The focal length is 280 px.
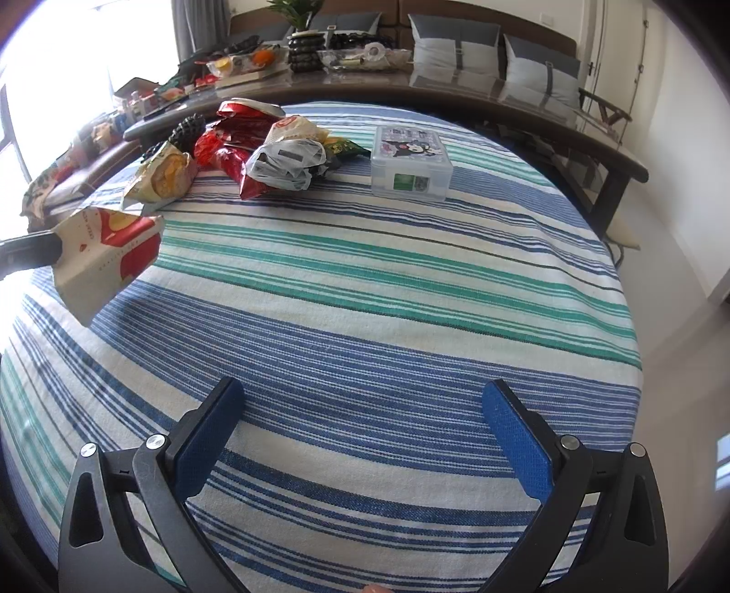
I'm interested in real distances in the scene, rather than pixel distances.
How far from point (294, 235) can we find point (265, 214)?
0.034 m

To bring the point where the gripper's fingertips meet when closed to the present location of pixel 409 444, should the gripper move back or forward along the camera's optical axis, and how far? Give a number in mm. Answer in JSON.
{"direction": "back", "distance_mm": 38}

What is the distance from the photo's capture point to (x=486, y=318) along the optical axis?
0.125m

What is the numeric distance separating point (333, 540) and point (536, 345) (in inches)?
4.70

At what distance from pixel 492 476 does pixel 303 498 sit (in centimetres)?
6.9

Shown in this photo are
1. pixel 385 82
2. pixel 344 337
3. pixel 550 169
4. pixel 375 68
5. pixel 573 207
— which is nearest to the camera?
pixel 344 337

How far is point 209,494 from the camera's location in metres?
0.075

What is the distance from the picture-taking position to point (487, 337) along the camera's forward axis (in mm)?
119

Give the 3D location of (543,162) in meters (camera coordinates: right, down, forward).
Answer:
(0.527, -0.406, 0.623)

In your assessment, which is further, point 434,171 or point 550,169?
point 550,169

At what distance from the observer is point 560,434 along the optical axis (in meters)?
0.088

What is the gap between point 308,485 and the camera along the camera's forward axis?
8.2 centimetres

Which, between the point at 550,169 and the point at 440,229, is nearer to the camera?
the point at 440,229

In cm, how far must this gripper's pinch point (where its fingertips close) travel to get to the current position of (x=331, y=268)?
5.8

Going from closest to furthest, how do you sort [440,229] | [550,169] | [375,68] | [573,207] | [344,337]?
1. [344,337]
2. [440,229]
3. [573,207]
4. [375,68]
5. [550,169]

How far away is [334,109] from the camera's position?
1.122ft

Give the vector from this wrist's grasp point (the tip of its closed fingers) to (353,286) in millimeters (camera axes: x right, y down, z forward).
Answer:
(-6, -44, 7)

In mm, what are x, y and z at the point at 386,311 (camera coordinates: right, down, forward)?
(11, 5, 128)

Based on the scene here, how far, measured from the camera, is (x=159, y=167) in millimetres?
166

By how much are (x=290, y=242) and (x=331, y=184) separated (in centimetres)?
7.0

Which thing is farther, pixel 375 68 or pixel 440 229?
pixel 375 68

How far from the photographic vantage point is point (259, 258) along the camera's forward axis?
0.487 feet

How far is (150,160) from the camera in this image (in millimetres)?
169

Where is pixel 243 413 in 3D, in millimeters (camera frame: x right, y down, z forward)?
(-47, 44, 98)

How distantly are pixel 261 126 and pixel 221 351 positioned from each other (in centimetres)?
17.8

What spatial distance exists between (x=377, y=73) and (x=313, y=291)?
579 mm

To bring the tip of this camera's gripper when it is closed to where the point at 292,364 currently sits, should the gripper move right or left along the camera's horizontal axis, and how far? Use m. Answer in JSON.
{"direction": "left", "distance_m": 0.030}
